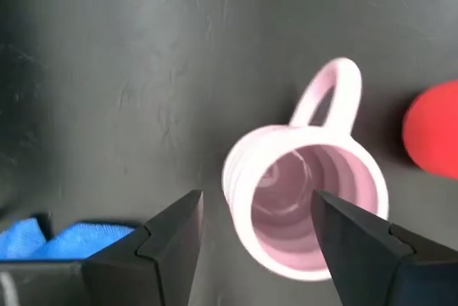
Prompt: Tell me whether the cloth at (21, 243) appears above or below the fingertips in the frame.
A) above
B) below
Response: B

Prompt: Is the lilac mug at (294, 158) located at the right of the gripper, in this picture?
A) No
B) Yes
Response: B

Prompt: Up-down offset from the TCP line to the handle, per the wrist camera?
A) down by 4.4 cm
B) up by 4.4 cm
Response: B

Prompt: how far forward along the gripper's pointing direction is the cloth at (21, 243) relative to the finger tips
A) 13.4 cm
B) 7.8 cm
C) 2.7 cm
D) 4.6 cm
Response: B

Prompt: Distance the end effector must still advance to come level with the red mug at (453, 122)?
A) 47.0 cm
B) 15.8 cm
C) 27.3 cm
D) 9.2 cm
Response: D

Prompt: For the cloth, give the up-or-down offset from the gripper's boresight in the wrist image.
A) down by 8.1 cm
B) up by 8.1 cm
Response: A

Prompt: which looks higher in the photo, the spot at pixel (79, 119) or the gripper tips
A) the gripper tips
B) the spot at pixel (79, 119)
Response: B

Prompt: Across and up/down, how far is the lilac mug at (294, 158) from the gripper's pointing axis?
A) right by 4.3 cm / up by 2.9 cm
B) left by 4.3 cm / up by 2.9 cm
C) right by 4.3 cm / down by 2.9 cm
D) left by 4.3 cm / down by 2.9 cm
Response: C

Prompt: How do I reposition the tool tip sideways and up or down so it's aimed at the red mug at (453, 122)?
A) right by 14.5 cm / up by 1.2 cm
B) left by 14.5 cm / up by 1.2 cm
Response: A

